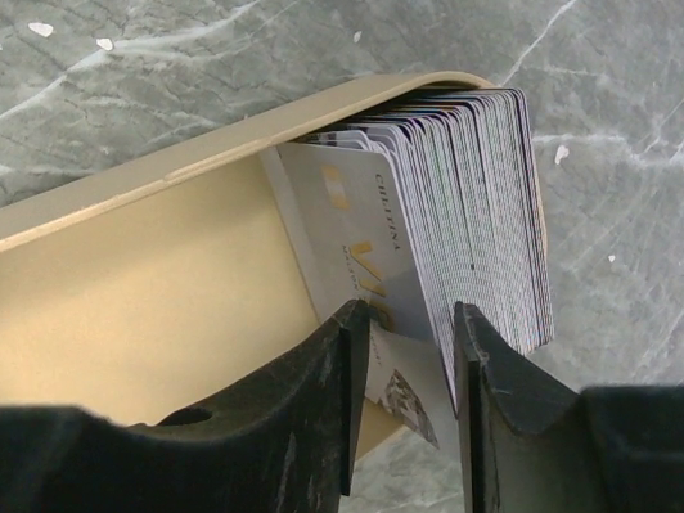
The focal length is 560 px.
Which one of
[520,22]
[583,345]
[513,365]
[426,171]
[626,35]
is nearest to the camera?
[513,365]

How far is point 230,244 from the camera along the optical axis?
176 mm

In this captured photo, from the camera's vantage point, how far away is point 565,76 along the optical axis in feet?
0.768

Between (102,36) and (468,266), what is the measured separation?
110 millimetres

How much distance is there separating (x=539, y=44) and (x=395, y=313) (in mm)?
145

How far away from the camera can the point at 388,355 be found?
15.9 cm

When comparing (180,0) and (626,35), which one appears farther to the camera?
(626,35)

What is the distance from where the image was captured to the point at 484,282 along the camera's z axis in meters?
0.142

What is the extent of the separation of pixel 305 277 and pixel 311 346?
2.99 inches

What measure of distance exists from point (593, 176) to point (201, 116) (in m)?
0.188

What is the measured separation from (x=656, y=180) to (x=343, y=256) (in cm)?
22.3

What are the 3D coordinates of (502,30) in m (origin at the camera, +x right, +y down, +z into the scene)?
(0.063, -0.089, 0.211)

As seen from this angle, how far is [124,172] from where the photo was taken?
0.143 meters

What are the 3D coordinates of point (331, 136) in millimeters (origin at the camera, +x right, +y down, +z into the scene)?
(-2, -29, 138)

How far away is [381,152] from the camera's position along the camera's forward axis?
12.3 centimetres

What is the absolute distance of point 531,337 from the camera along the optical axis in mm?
154

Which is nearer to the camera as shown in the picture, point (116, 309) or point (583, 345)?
point (116, 309)

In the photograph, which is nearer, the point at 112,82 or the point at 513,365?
the point at 513,365

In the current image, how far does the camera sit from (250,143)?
130mm

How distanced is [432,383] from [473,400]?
58 millimetres

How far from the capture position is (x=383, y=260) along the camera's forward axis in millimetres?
140

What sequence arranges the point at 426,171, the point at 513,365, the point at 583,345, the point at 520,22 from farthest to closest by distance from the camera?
the point at 583,345 → the point at 520,22 → the point at 426,171 → the point at 513,365

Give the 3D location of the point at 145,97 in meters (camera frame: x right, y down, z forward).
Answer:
(-0.052, -0.043, 0.160)
